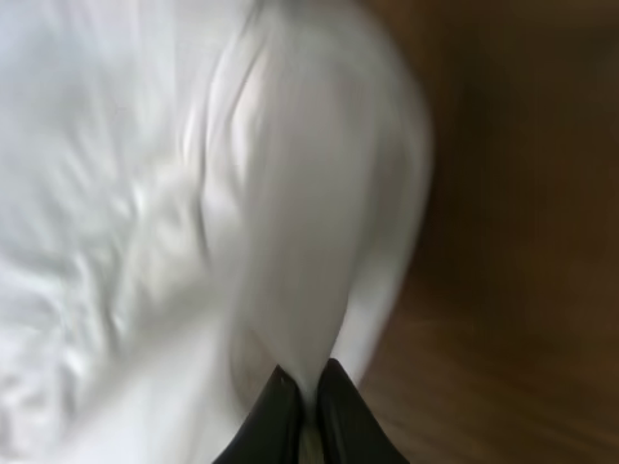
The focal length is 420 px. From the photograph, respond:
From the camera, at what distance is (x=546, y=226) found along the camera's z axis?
0.206m

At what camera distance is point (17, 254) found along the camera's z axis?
211 mm

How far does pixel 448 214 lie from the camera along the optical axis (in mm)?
214

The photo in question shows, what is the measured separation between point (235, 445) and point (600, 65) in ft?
0.819

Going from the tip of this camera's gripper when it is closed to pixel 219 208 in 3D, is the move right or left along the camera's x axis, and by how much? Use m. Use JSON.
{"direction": "left", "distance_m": 0.041}

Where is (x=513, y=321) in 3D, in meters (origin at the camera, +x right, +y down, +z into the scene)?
(0.099, 0.044, 0.202)

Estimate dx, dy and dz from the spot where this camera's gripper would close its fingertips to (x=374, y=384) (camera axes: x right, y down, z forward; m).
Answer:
(0.033, 0.042, 0.113)

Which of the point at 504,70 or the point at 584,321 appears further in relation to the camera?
the point at 504,70

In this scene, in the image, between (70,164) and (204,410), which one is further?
(70,164)

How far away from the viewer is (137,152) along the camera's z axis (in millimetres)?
219

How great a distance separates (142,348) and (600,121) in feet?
0.823

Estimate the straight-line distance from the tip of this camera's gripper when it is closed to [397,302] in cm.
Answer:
12.5

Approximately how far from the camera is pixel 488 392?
200mm

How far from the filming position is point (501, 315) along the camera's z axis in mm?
203

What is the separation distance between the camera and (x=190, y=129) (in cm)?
21.5

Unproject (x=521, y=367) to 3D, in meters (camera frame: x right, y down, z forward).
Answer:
(0.101, 0.065, 0.199)

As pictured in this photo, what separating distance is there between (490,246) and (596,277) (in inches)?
1.99

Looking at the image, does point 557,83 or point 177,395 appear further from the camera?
point 557,83

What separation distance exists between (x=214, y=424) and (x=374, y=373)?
0.262 feet

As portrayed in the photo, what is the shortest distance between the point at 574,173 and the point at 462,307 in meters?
0.087

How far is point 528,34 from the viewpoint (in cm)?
22.0

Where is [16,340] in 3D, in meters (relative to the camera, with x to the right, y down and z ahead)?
(-0.146, 0.054, 0.206)

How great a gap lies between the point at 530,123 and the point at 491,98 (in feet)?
0.076

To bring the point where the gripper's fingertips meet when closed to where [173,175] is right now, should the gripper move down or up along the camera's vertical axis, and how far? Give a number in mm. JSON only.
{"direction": "up", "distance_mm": 63}

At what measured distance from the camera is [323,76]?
0.667 feet
